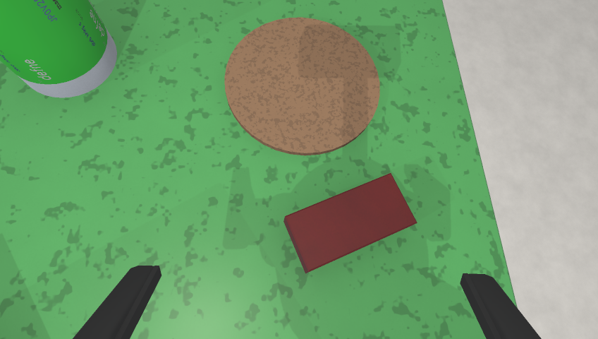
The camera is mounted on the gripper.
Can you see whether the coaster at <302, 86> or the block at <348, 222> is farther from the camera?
the coaster
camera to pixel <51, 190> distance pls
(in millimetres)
200 millimeters
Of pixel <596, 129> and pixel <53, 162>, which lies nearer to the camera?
pixel <53, 162>
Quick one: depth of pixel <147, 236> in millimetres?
196 millimeters
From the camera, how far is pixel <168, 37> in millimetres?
239 millimeters
